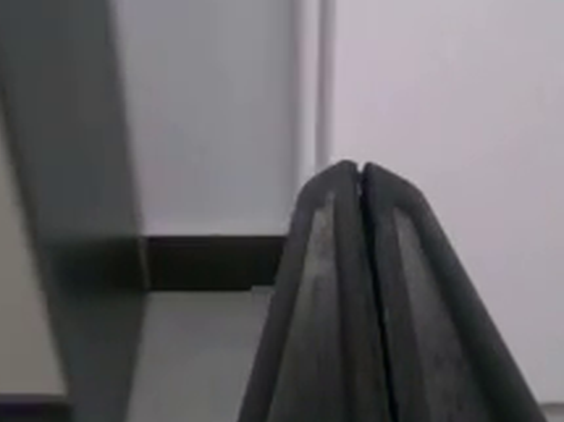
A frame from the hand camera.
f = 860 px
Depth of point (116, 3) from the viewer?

Around 77.6 centimeters.

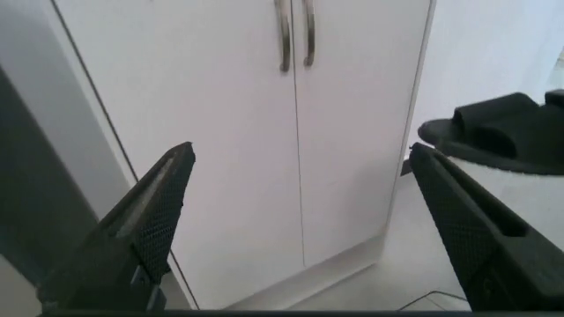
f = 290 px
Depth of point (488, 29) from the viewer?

Around 97.4 centimeters.

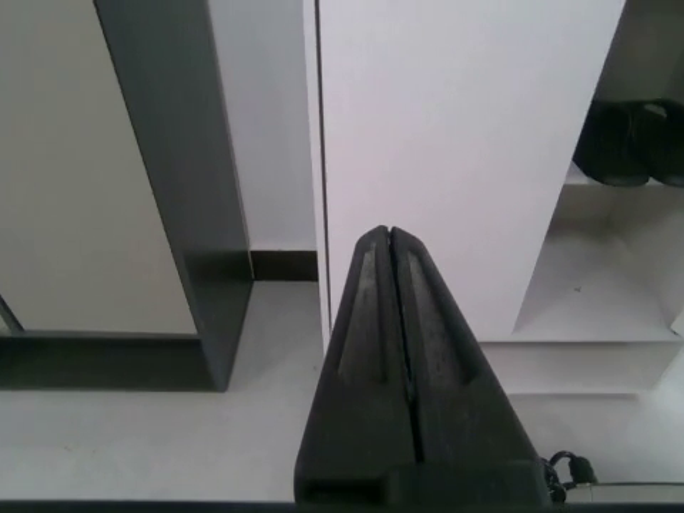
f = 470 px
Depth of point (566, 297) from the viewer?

Around 70.8 centimeters.

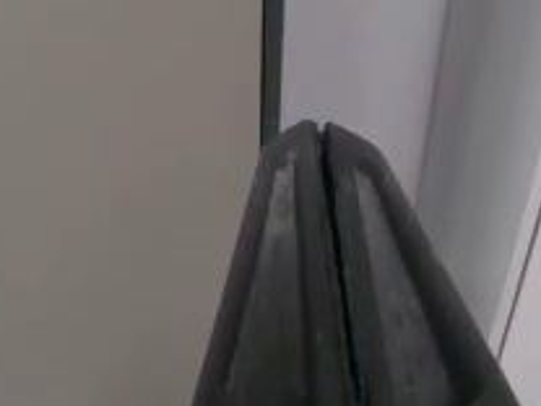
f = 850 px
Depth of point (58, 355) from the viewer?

Around 67.3 centimeters.

